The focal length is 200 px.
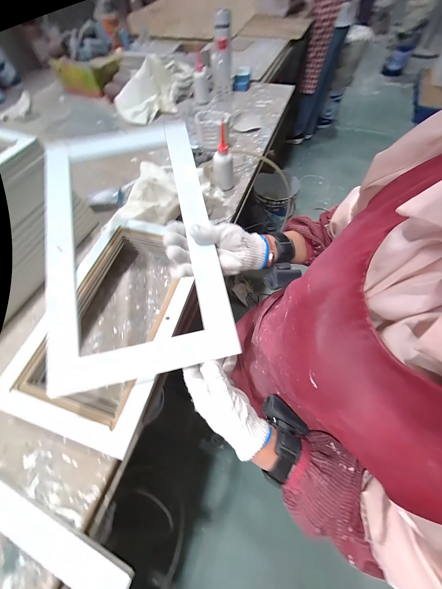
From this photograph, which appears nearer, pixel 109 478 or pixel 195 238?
pixel 195 238

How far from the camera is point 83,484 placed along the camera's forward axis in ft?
1.084

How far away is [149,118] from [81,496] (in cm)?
122.4

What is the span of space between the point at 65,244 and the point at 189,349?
10.22 inches

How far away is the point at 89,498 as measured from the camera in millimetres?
321

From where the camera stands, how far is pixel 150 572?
2.589 feet

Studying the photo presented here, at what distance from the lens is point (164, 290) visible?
1.582 feet

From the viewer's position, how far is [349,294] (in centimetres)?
16.5

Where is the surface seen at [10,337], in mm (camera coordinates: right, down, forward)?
(-479, 99, 453)

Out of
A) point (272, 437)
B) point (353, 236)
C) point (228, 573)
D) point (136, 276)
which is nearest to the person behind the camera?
point (353, 236)

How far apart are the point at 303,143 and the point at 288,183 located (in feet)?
3.761

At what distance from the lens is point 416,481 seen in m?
0.125

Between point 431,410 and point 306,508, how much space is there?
0.659 feet

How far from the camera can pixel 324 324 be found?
179 mm

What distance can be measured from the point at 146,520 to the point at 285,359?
1113 mm

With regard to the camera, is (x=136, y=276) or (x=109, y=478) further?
(x=136, y=276)

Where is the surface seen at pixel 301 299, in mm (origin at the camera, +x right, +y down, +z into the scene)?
(93, 6, 230)

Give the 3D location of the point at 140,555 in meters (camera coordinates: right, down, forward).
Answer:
(-0.325, 1.053, 0.803)

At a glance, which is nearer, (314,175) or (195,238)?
(195,238)

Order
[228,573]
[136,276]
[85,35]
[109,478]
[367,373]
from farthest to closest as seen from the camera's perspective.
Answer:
1. [85,35]
2. [228,573]
3. [136,276]
4. [109,478]
5. [367,373]

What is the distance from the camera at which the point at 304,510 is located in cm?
22.1

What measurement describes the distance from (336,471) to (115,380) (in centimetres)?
29.1

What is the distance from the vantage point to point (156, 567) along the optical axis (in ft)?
2.599
